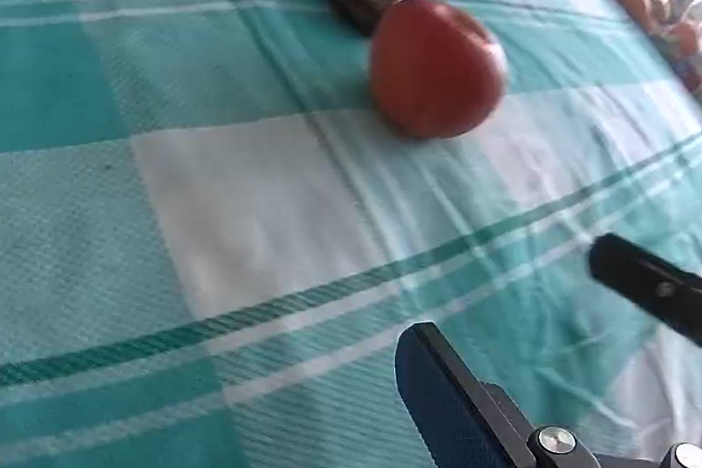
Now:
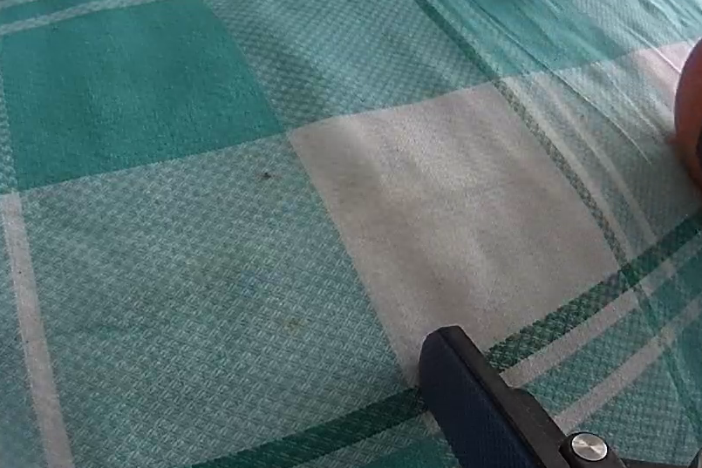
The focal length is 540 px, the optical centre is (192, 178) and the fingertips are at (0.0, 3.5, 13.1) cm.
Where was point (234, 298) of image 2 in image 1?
[74, 249]
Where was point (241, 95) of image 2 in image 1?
[98, 105]
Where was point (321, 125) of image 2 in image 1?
[154, 135]
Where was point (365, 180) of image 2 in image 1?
[181, 177]
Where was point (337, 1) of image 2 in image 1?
[189, 38]
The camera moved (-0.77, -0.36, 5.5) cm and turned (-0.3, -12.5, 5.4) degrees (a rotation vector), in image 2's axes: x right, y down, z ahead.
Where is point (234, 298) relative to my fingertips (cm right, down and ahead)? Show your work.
Match in image 1: (74, 249)
Lens distortion: small
Without the rotation = (74, 249) rotated by (0.3, 12.5, -5.4) degrees = (200, 250)
Parallax in y = 250 − 298 = -48 px
Pixels from centre = 250 − 178 = 72 px
Depth = (focal length × move down − pixels from centre × move ahead) / parallax = (540 × (-0.36) − 72 × 5.5) / (-48) = (-194.4 − 396) / (-48) = -590.4 / (-48) = 12.3 cm
Right of the camera = (x − centre x) × depth / focal length = (234 − 192) × 12.3 / 540 = 1.0 cm
Down from the camera = (y − centre y) × depth / focal length = (298 − 178) × 12.3 / 540 = 2.7 cm
From the fingertips = (right, down, depth) − fingertips = (1.0, 2.7, 12.3) − (0.0, 3.5, 13.1) = (1.0, -0.8, -0.8) cm
Would closing now pinch that exact spot? yes
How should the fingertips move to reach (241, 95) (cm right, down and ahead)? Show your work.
Match in image 1: (98, 105)
Lens distortion: small
Without the rotation = (98, 105) rotated by (0.3, 12.5, -5.4) degrees = (210, 107)
Parallax in x = 210 − 241 = -31 px
Pixels from centre = 210 − 192 = 18 px
Depth = (focal length × move right − pixels from centre × move ahead) / parallax = (540 × (-0.77) − 18 × 5.5) / (-31) = (-415.8 − 99) / (-31) = -514.8 / (-31) = 16.6 cm
Right of the camera = (x − centre x) × depth / focal length = (241 − 192) × 16.6 / 540 = 1.5 cm
Down from the camera = (y − centre y) × depth / focal length = (95 − 178) × 16.6 / 540 = -2.6 cm
From the fingertips = (right, down, depth) − fingertips = (1.5, -2.6, 16.6) − (0.0, 3.5, 13.1) = (1.5, -6.1, 3.5) cm
Would closing now pinch that exact spot? no
